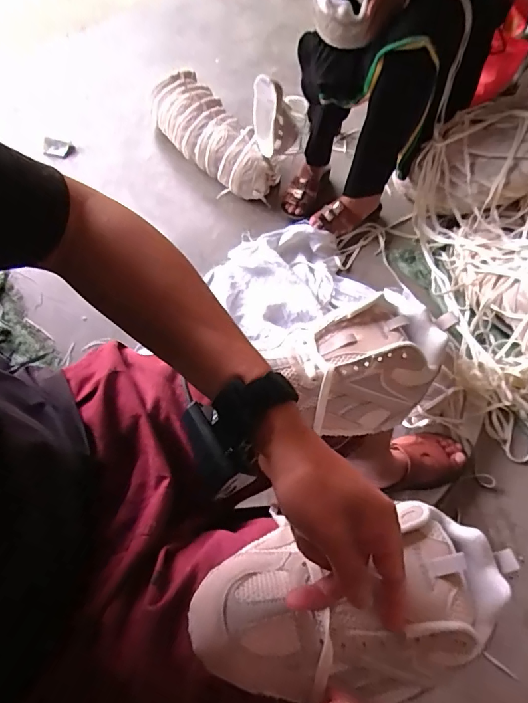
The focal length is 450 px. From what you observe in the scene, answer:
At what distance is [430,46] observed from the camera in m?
0.75

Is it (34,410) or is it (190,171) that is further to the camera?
(190,171)

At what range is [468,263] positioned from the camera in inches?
39.42

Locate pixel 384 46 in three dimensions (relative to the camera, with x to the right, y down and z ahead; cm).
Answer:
(20.0, -50.6, 74.6)

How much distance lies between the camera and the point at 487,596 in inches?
14.00

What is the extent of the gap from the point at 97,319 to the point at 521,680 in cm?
104.5

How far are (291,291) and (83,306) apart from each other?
0.48m

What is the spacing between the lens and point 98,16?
1476 millimetres

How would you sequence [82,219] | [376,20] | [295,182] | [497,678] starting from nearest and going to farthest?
[82,219]
[497,678]
[376,20]
[295,182]

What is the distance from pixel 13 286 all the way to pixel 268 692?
100.1 centimetres

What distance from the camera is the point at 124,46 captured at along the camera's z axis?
4.610 feet

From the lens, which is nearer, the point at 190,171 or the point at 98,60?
the point at 190,171

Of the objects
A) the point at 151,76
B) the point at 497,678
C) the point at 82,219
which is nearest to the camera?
the point at 82,219

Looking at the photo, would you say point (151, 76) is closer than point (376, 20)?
No

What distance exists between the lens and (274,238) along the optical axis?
109.8cm

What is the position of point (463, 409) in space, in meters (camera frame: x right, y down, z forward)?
(0.411, 0.120, 0.931)

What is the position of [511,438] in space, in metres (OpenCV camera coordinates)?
(0.509, 0.178, 0.926)

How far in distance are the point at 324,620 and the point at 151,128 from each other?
1.35 m

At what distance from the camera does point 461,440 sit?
87.1cm

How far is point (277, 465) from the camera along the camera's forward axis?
28.8 cm

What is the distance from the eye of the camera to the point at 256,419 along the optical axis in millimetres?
298

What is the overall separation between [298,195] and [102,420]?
0.87 metres
